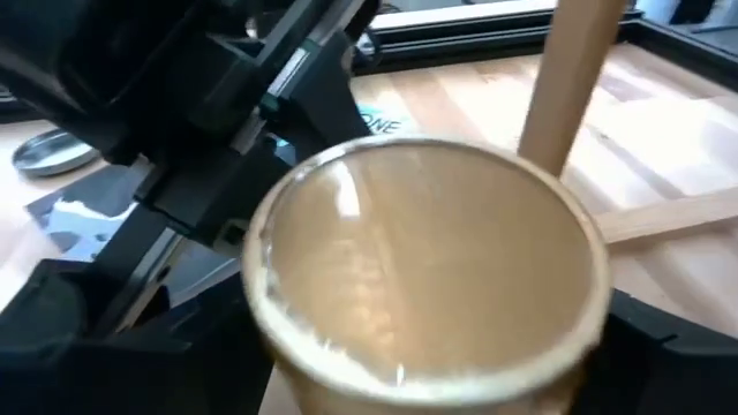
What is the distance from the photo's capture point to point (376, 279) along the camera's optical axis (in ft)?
0.225

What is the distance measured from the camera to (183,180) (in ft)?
0.328

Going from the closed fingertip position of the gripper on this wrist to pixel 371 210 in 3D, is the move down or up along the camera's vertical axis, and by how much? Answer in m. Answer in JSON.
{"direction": "up", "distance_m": 0.018}

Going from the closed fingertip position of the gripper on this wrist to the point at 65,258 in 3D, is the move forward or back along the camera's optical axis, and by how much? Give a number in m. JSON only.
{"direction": "forward", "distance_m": 0.091}

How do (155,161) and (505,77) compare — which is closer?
(155,161)

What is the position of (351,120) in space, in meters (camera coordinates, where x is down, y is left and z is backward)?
(-0.027, 0.005, -0.116)

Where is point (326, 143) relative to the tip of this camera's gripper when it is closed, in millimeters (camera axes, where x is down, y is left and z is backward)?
(-37, 23, -1)

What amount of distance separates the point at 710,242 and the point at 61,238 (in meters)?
0.355

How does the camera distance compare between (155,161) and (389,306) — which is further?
(155,161)

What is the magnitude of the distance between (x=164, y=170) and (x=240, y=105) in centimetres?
2.7

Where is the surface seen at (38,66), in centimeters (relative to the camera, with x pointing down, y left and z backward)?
(-3.0, 7.1, -8.1)

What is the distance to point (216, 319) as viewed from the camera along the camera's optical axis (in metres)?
0.065

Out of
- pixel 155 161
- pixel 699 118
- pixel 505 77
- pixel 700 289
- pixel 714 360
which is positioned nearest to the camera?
pixel 714 360

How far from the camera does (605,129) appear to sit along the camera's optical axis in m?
0.282

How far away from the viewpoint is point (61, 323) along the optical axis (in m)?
0.085

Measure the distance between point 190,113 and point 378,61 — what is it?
29.4 centimetres

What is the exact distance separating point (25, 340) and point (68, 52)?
62 millimetres

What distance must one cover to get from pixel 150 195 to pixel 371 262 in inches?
2.64

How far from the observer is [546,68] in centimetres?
13.2

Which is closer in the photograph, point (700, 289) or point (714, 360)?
point (714, 360)

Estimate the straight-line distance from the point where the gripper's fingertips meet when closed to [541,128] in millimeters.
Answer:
79

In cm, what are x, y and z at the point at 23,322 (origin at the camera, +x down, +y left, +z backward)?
(2.5, 7.6, -8.2)

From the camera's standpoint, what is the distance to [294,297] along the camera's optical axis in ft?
0.211

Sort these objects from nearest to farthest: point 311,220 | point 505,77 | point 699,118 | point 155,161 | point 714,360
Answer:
1. point 714,360
2. point 311,220
3. point 155,161
4. point 699,118
5. point 505,77

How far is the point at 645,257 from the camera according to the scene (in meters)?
0.192

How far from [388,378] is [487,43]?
0.393m

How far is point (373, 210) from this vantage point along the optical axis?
0.079m
